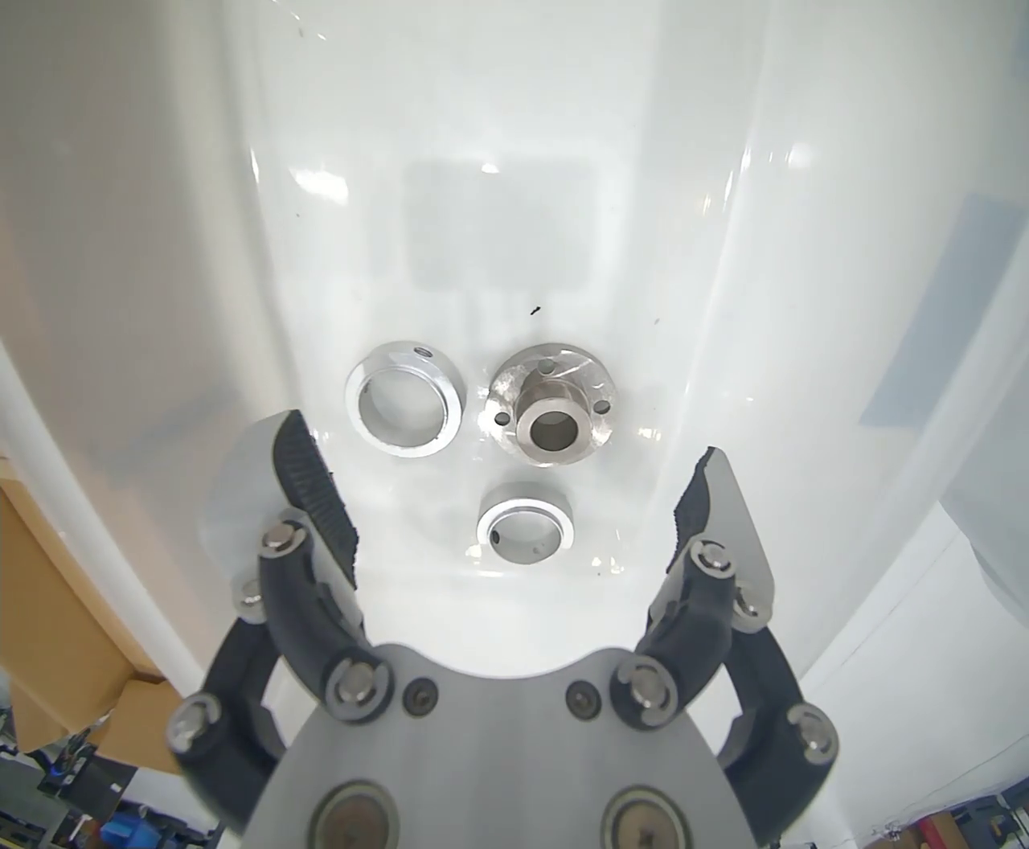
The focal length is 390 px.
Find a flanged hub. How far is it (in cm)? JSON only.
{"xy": [514, 386], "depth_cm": 16.2}
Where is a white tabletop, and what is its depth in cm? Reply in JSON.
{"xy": [563, 199], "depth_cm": 13.3}
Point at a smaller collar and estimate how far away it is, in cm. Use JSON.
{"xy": [524, 500], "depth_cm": 18.6}
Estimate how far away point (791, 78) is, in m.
0.111
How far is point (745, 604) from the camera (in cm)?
7.8
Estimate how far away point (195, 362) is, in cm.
14.4
